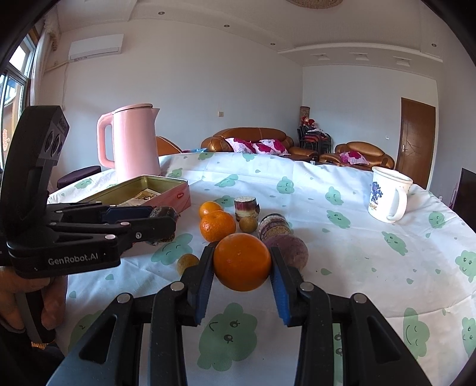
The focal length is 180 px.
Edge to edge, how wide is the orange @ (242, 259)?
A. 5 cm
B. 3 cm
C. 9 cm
B.
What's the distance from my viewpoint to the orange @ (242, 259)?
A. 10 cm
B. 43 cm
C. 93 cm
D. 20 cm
A.
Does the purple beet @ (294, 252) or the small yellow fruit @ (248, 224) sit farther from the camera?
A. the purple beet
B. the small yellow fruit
B.
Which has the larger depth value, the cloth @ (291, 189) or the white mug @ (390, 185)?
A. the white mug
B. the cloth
B.
